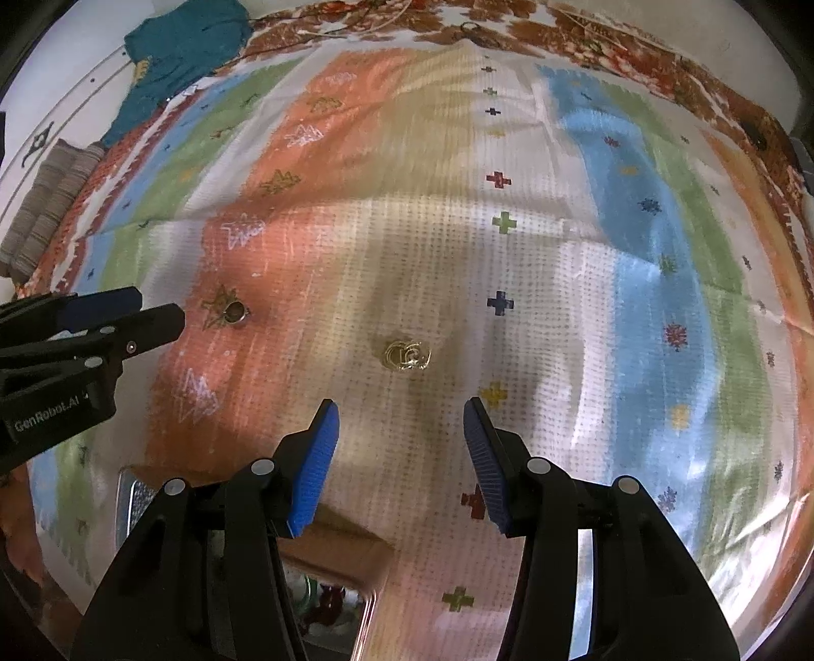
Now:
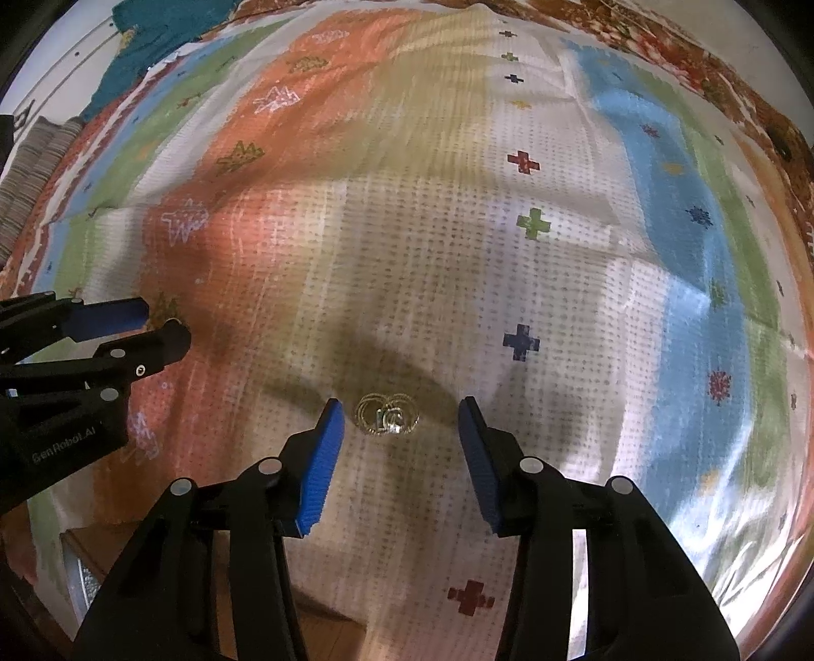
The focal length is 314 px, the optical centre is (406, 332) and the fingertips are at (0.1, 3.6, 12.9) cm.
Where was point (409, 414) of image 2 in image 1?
[422, 354]
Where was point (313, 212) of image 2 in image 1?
[347, 222]
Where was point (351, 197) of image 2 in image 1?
[375, 210]
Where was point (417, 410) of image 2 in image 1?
[429, 351]
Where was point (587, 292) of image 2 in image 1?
[545, 265]
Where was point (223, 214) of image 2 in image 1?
[277, 224]
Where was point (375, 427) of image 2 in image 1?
[400, 363]
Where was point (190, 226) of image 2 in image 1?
[249, 233]
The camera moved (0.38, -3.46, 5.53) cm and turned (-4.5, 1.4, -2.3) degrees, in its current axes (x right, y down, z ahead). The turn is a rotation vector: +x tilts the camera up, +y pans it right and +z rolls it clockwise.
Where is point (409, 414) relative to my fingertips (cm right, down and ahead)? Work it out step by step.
Same point in image 1: (422, 354)
Lens distortion: small
With the camera's turn undone = (422, 354) rotated by (4.5, -1.4, 2.3) degrees = (414, 330)
Disparity in y = 330 − 414 = -84 px
Pixels from centre = 330 − 332 = -2 px
Depth = (focal length × move down − pixels from centre × move ahead) / disparity = (314 × (-3.46) − (-2) × 5.53) / (-84) = (-1086.44 − (-11.06)) / (-84) = -1075.38 / (-84) = 12.8 cm
Right of the camera = (x − centre x) × depth / focal length = (409 − 406) × 12.8 / 314 = 0.1 cm
Down from the camera = (y − centre y) × depth / focal length = (414 − 332) × 12.8 / 314 = 3.3 cm
From the fingertips = (right, down, depth) − fingertips = (0.1, 3.3, 12.8) − (0.1, 3.6, 12.9) = (0.0, -0.3, -0.1) cm
Between the fingers? yes
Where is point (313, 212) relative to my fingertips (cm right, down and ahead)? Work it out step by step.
Same point in image 1: (347, 222)
Lens distortion: too large to triangulate
Depth by eye ≈ 14.2 cm
Right of the camera ≈ -4.6 cm
Down from the camera ≈ -5.9 cm
From the fingertips = (right, down, depth) − fingertips = (-4.6, -5.9, 14.2) − (0.1, 3.6, 12.9) = (-4.7, -9.5, 1.3) cm
Between the fingers? no
